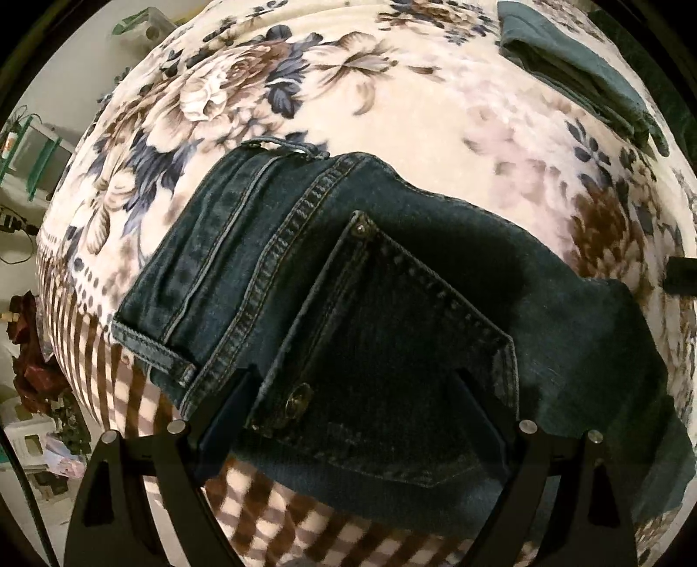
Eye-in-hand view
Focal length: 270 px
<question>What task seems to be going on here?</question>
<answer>Folding clothes</answer>
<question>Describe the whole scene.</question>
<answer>A pair of dark blue jeans lies folded on a bed covered with a cream blanket that has a floral print and a brown checked section. Black gripper fingers reach in from the bottom, and another folded cloth lies near the top right. Assorted items are visible in the background along the left side.</answer>
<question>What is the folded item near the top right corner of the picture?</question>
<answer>A folded blue-green cloth</answer>
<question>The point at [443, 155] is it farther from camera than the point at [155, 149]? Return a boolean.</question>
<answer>false</answer>
